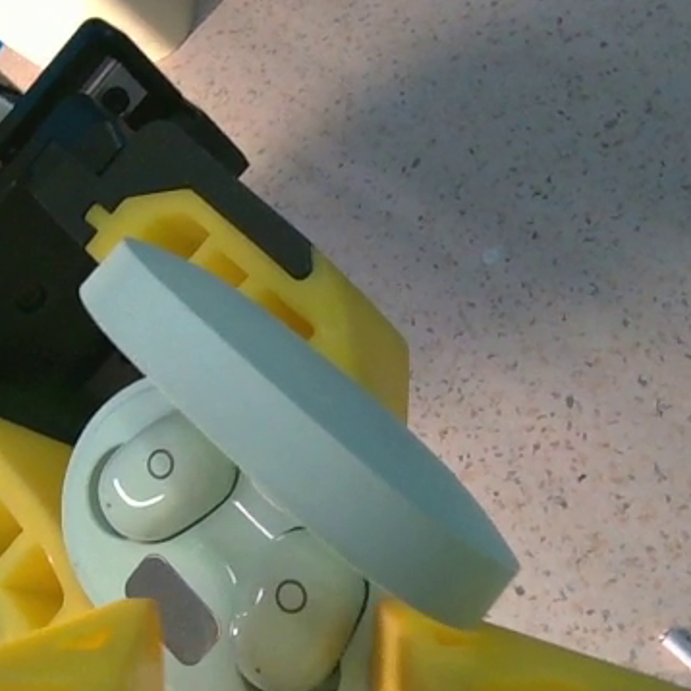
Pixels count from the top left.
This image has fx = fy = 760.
Input: Does the end effector need a leftward or rightward shift to align with the earbud at (166, 479)?
Output: left
Input: In the direction the gripper is pointing, how far off is the earbud at (166, 479)? Roughly is fine.
Output: about 2 centimeters
